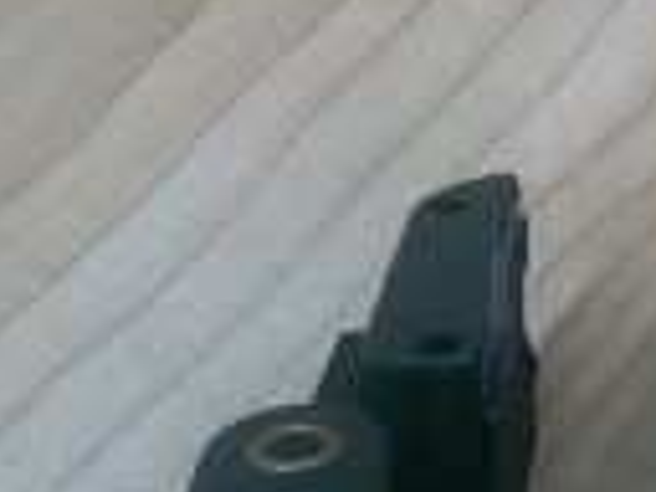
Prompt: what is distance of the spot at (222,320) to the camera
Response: 12.1 cm

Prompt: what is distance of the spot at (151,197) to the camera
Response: 13.1 cm

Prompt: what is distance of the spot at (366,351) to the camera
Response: 7.8 cm

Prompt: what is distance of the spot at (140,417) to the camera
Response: 11.8 cm

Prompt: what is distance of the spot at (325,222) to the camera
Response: 12.5 cm

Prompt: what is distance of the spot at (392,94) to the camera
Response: 13.2 cm

